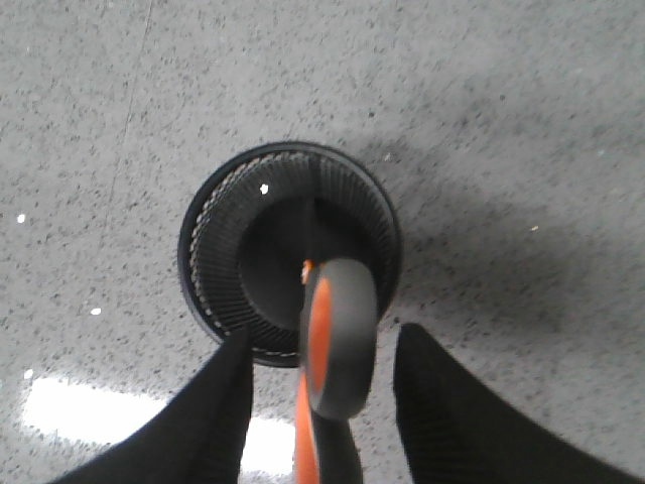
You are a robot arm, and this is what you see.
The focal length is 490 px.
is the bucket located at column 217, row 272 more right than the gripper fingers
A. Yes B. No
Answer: B
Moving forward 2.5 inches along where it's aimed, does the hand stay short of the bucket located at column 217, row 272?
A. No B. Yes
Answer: B
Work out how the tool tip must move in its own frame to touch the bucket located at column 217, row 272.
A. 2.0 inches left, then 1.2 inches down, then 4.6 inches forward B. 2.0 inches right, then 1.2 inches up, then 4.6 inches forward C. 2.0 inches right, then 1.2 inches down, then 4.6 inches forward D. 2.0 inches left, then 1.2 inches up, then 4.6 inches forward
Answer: A
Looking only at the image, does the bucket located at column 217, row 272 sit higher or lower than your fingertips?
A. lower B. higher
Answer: B
